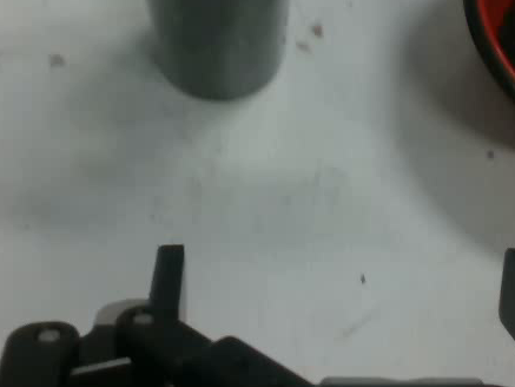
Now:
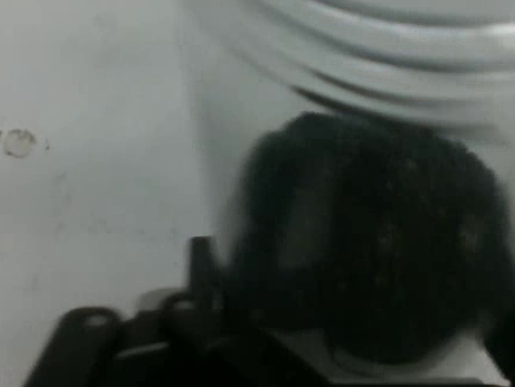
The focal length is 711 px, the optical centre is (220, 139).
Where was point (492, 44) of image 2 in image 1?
out of view
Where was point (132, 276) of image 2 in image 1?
out of view
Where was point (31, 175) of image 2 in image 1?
out of view
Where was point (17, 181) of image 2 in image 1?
out of view
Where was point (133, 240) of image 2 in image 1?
out of view
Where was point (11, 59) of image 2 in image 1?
out of view
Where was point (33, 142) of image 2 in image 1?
out of view
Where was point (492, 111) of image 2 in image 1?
out of view
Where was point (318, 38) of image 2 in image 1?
out of view
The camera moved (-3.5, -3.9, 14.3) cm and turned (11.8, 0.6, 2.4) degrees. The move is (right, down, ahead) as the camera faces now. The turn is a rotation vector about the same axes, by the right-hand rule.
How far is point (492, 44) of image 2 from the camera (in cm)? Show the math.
Same point in image 1: out of view, so can't triangulate
Estimated depth ≈ 28.3 cm
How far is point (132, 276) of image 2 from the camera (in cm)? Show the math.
Same point in image 1: out of view, so can't triangulate
Estimated depth ≈ 24.1 cm
